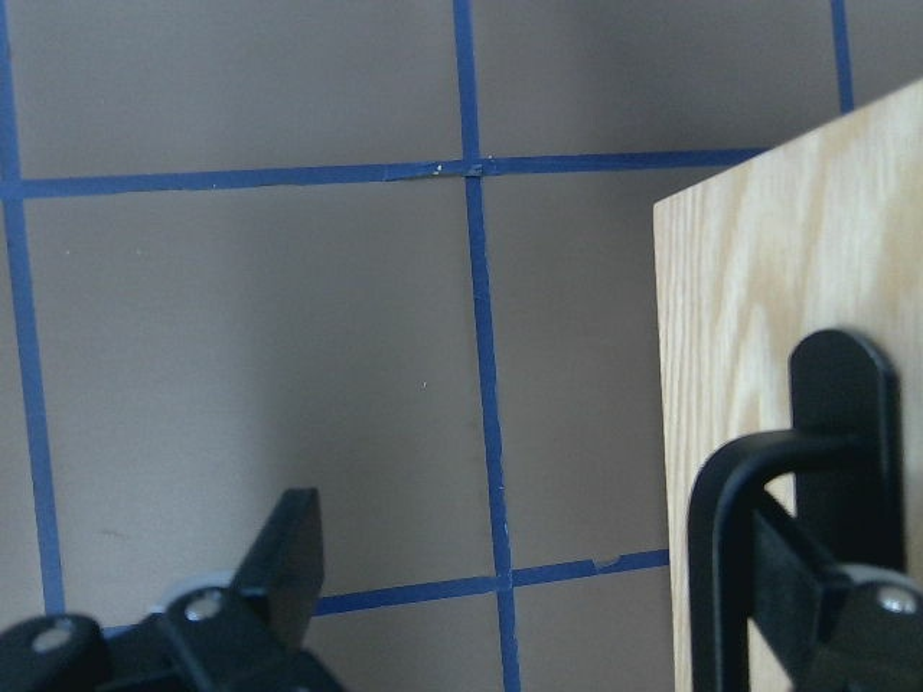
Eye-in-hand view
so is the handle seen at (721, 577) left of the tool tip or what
nope
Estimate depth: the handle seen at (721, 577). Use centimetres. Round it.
about 14 centimetres
